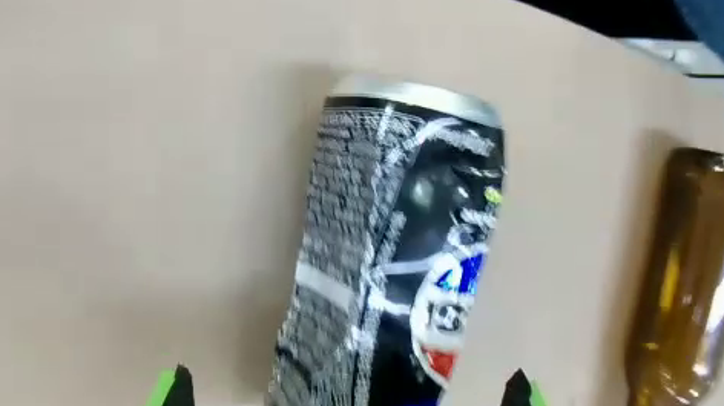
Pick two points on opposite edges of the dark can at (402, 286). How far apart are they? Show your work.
True span ≈ 5.1 cm
Edge pixels: (296, 265), (473, 301)
Span in pixels = √((473 − 296)² + (301 − 265)²) = 181 px
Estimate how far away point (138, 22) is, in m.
0.146
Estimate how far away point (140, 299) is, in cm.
16.5
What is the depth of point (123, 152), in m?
0.154
